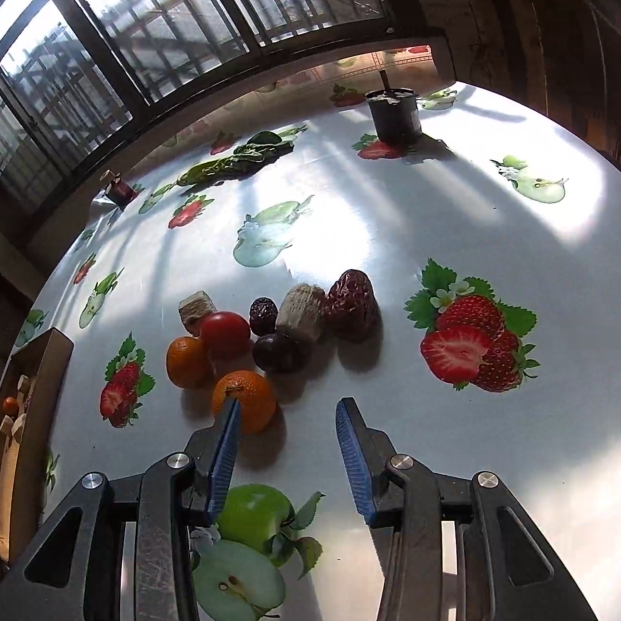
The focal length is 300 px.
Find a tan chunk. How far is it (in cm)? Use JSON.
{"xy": [199, 304], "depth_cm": 19.6}
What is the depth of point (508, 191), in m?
0.18
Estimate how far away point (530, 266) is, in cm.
13.9
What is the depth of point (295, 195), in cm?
28.1
